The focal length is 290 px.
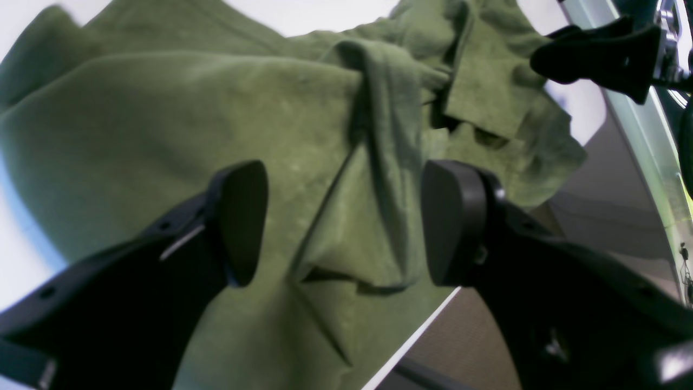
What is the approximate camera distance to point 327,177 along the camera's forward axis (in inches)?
7.44

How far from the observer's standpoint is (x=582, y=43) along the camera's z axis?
0.244 meters

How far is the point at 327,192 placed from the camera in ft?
0.615

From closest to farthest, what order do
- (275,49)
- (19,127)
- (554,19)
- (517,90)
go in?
(19,127)
(275,49)
(517,90)
(554,19)

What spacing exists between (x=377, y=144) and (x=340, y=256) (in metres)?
0.075

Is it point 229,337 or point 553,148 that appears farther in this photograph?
point 553,148

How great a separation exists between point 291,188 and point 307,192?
0.40 inches

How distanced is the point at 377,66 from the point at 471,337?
122.0 centimetres

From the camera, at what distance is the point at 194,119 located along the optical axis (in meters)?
0.144

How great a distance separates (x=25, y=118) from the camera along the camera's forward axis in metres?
0.126

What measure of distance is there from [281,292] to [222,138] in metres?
0.089

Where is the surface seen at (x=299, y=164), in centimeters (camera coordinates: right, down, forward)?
(-3.2, -2.0, 17.9)

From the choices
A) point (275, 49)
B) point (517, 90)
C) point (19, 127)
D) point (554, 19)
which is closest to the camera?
point (19, 127)

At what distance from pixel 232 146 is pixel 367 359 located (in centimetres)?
15.1

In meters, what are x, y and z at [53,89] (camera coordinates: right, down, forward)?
(-0.133, -0.049, 0.128)

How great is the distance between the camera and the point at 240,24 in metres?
0.184

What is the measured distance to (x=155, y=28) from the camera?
16.4cm

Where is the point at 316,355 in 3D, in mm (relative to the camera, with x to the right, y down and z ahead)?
(-20, 89, 167)

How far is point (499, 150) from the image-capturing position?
266 mm

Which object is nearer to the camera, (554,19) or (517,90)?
(517,90)

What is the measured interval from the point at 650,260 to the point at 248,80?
2.240 meters

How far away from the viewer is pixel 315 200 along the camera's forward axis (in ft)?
0.598

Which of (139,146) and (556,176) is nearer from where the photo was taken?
(139,146)
